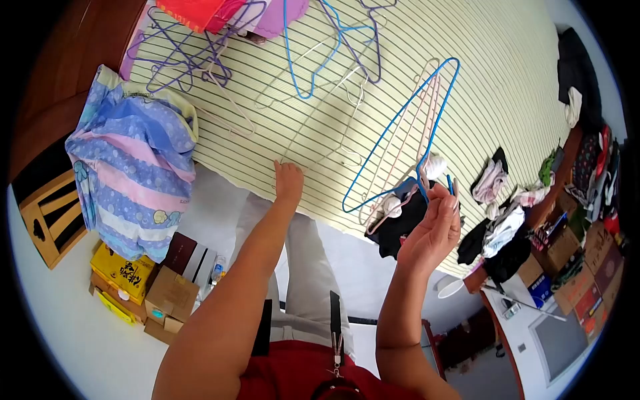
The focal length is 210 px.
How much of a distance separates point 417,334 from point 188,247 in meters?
1.32

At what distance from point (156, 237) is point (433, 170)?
1038mm

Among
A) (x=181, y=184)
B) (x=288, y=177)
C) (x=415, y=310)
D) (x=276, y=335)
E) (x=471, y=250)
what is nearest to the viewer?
(x=415, y=310)

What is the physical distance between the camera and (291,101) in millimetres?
512

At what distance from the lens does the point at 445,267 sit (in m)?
0.96

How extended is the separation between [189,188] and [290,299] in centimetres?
51.6

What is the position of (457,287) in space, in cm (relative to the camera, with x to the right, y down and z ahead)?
(157.0, 112.7, 175.8)

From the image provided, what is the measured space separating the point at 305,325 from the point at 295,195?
1.084 feet

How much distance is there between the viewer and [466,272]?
41.08 inches

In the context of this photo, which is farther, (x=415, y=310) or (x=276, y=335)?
(x=276, y=335)

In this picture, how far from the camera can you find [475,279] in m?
1.00

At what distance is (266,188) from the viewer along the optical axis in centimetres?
63.6

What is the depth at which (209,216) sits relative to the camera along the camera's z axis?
1083 mm

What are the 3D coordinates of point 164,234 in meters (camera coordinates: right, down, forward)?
(-0.631, 0.184, 0.638)

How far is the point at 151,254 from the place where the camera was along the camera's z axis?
0.60 meters

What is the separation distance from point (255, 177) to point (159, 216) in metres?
0.40

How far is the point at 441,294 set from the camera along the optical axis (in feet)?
5.09

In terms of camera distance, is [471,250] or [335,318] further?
[471,250]

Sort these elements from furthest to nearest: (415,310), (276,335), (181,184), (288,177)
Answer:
(181,184) > (288,177) > (276,335) > (415,310)

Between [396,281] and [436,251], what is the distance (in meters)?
0.09

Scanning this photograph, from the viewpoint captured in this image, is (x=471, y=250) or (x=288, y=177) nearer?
(x=288, y=177)

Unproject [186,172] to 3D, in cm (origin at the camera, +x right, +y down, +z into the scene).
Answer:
(-44.4, -5.4, 57.0)

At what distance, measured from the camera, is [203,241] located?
1.18 metres
